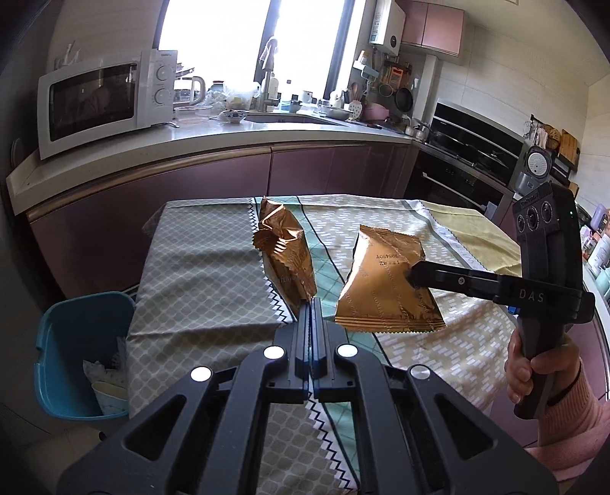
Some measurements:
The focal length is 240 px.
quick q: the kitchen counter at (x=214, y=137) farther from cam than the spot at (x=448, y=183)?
no
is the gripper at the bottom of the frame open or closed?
looks closed, or nearly so
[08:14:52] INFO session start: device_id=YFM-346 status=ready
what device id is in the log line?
the device id is YFM-346.
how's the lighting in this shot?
bright daylight comes through the window and blows it out, while the lower corners of the room are fairly dark.
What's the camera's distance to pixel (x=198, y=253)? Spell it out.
twenty-eight centimetres
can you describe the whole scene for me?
it's a kitchen with purple cabinets, a pale counter, a white microwave and a sink under a bright window. in front there's a table with a patterned cloth, where a black gripper reaches in from the bottom near two shiny copper-colored wrappers. a hand on the right holds another black gripper device up to one of the wrappers, and a blue bin sits on the left.
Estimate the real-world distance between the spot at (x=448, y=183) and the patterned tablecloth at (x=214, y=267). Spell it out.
one hundred eighty-one centimetres
